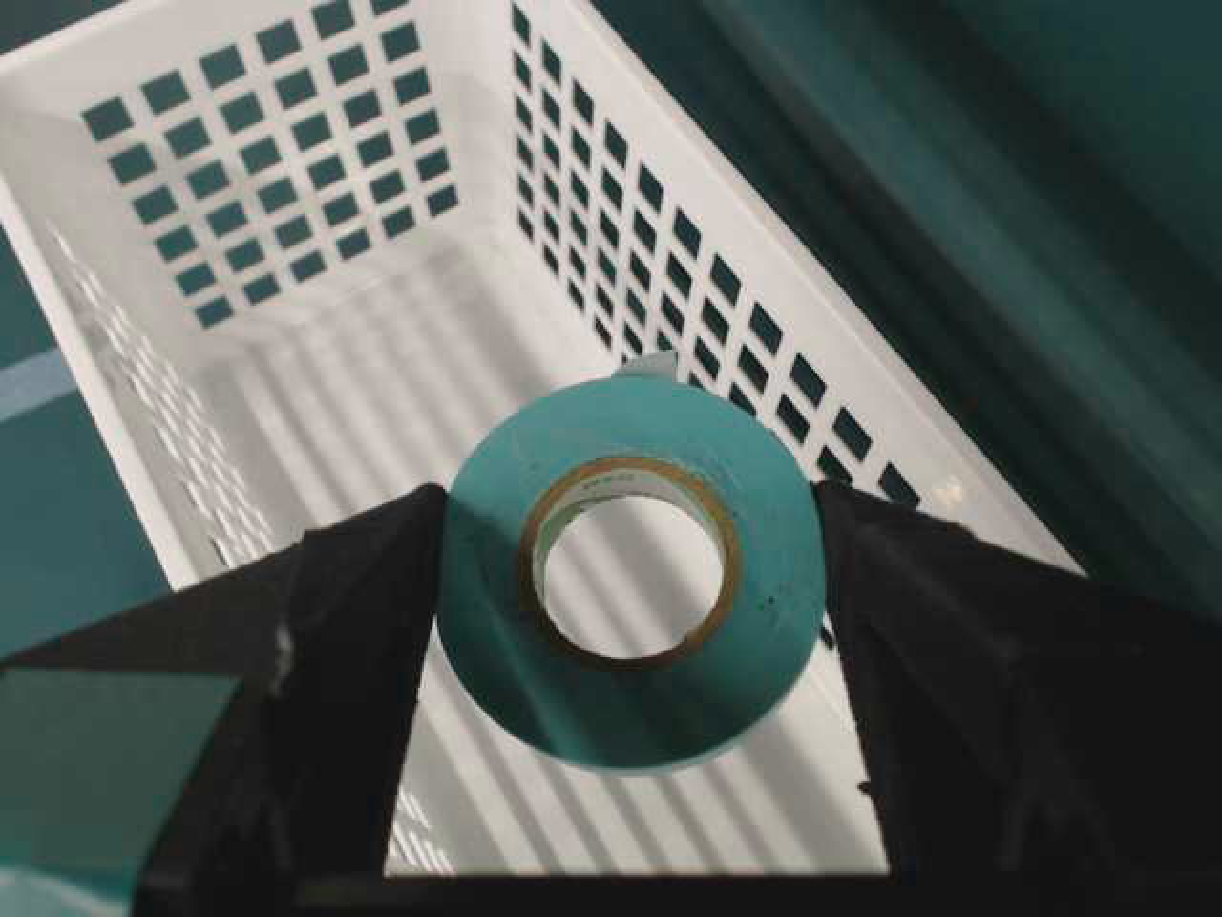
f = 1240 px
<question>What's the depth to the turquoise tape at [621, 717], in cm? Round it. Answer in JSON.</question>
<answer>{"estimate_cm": 14}</answer>
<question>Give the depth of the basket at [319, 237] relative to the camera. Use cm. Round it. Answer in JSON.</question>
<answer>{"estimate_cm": 37}</answer>
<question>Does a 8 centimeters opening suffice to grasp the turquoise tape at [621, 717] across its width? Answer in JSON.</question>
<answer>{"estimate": true}</answer>
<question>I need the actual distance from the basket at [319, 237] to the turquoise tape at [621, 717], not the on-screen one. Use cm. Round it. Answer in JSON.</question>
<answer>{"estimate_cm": 27}</answer>
